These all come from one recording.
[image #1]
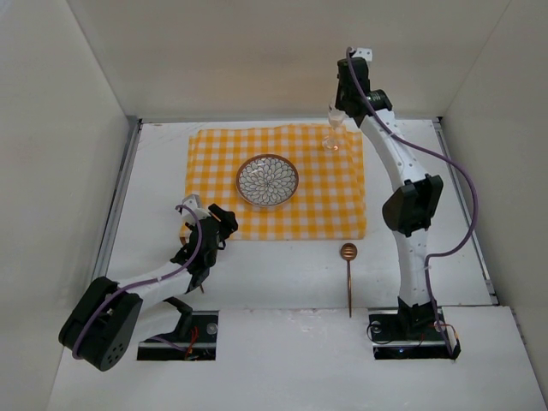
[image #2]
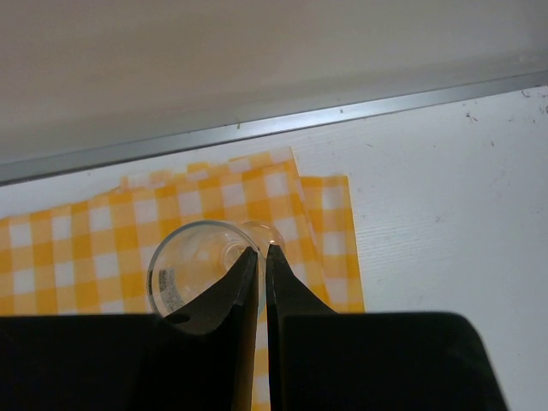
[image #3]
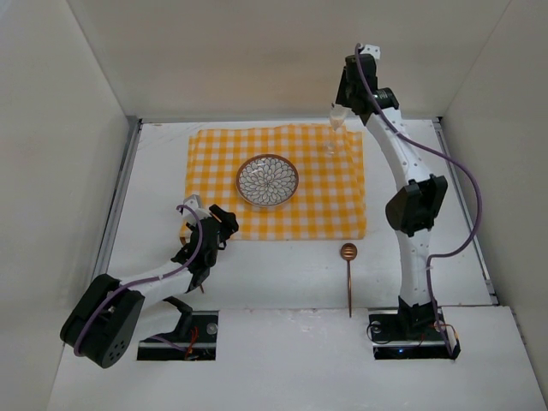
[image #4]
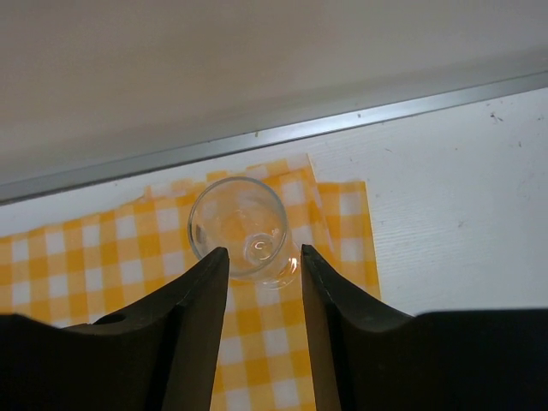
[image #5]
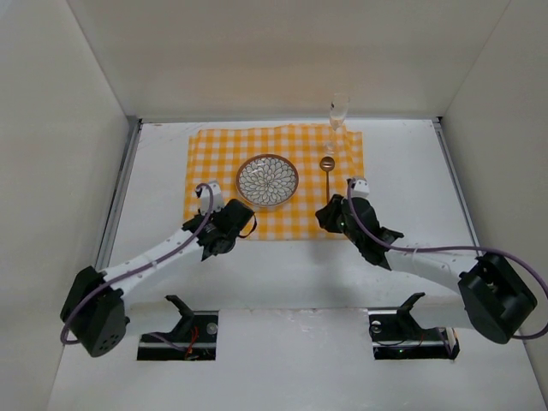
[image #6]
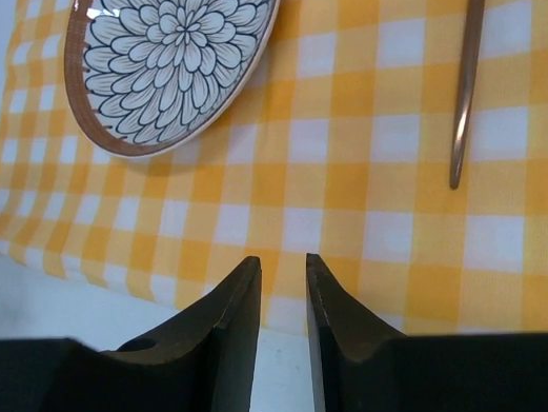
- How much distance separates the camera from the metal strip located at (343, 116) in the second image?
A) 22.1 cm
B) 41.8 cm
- B) 41.8 cm
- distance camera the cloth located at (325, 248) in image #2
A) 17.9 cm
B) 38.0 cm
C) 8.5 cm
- B) 38.0 cm
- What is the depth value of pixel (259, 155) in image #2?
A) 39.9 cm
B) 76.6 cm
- A) 39.9 cm
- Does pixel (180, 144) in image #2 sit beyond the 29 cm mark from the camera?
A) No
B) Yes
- B) Yes
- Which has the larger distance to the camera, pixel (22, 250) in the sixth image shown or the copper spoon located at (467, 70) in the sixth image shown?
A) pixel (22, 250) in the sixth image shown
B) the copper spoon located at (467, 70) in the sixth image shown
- A) pixel (22, 250) in the sixth image shown
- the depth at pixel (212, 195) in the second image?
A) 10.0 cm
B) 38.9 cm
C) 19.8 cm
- B) 38.9 cm
